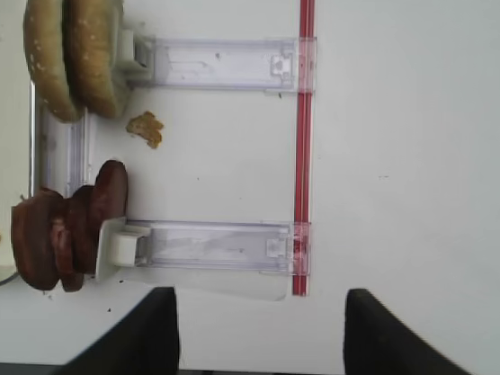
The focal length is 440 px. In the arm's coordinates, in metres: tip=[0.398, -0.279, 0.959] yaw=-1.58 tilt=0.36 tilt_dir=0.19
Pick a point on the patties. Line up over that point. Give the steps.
Patties: pixel (66, 235)
Where the gripper would land: (279, 240)
Offset right in the image ~ -0.125 m
Offset up in the image ~ 0.008 m
Image right, in the arm's axes = (cos(yaw), sin(yaw)) = (cos(-1.58), sin(-1.58)) = (-0.009, -1.000)
Image up, in the arm's axes = (-sin(yaw), cos(yaw)) = (1.000, -0.009)
Move = offset right * image right + offset up * image up = -0.125 * (-0.009, -1.000) + 0.008 * (1.000, -0.009) = (0.009, 0.125) m
New position = tip + move = (0.398, -0.279) + (0.009, 0.125) = (0.407, -0.154) m
Distance to move = sqrt(0.009**2 + 0.125**2) = 0.125 m
Lined up before moving (within 0.02 m)? 0.125 >= 0.02, so no
